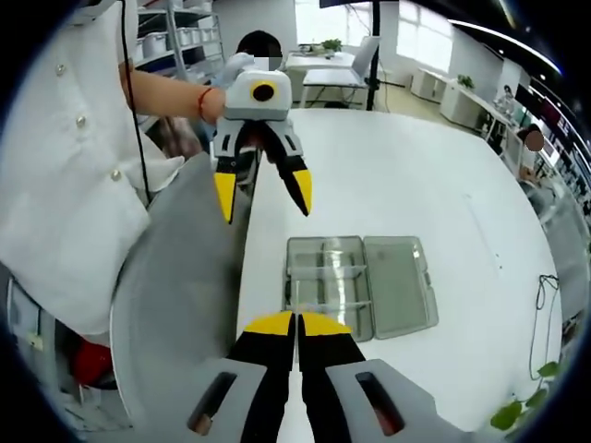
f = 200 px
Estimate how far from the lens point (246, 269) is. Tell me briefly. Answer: Depth: 320 millimeters.
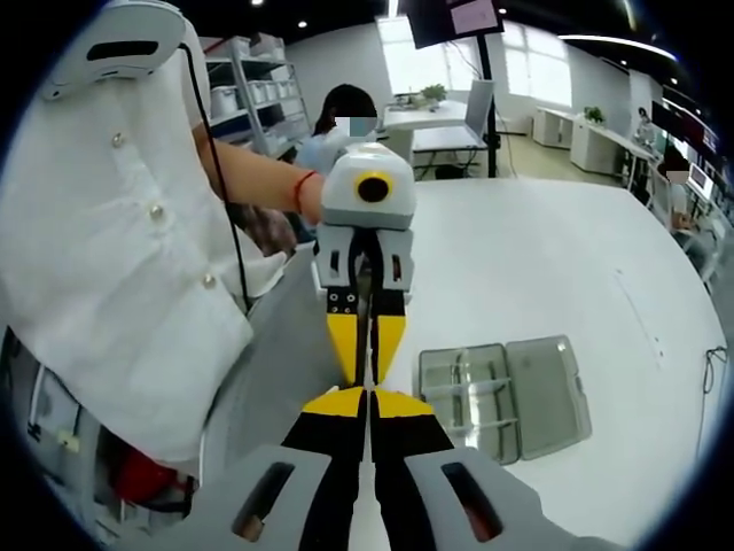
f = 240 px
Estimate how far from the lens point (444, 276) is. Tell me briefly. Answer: Depth: 444 millimeters.
